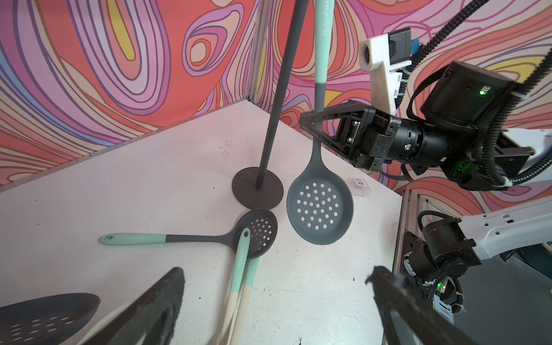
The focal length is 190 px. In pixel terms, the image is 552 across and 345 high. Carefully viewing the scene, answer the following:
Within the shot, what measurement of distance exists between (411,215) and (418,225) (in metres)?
0.034

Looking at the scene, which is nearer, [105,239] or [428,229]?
[105,239]

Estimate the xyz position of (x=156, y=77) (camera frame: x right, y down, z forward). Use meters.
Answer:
(-0.333, -0.238, 0.530)

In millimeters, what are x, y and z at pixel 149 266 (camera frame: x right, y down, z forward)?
(-224, 160, 338)

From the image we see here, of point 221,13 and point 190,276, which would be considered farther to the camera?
point 221,13

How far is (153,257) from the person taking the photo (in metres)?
0.349

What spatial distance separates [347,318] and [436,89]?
383 millimetres

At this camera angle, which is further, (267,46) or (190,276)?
(267,46)

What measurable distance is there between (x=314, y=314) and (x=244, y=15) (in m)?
0.830

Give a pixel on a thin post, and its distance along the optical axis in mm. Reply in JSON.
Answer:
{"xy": [278, 98], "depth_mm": 351}

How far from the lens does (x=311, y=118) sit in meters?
0.259

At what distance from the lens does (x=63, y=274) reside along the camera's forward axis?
0.986 feet

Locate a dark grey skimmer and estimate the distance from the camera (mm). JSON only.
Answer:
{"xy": [319, 209], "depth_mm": 291}

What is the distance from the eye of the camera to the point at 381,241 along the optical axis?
1.658ft

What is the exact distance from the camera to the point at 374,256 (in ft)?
1.535

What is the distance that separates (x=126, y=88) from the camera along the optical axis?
0.484 metres

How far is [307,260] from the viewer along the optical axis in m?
0.420

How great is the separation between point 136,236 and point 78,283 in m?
0.090

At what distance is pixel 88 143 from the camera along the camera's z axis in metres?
0.472
